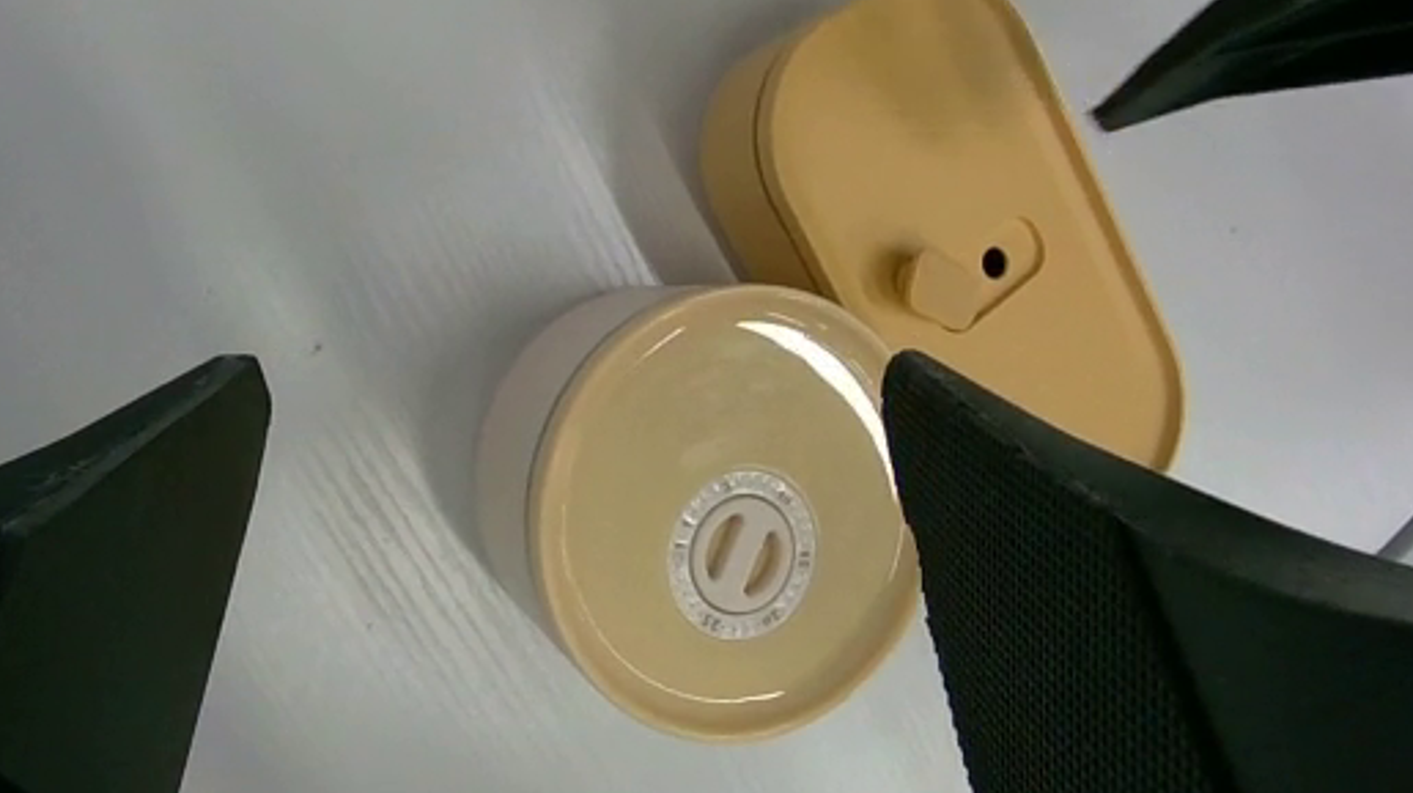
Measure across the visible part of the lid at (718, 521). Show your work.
True size ≈ 11.2 cm
Edges: (685, 298), (750, 735)
Size in the image = √((750 − 685)² + (735 − 298)²) = 442 px
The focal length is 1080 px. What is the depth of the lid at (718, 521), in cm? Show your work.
Depth = focal length × true size / size in the image = 1080 × 11.2 / 442 = 27.4 cm
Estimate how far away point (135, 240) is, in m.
0.287
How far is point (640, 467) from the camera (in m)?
0.263
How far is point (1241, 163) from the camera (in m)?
0.426
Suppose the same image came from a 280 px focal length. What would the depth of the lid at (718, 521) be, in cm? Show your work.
Depth = focal length × true size / size in the image = 280 × 11.2 / 442 = 7.1 cm
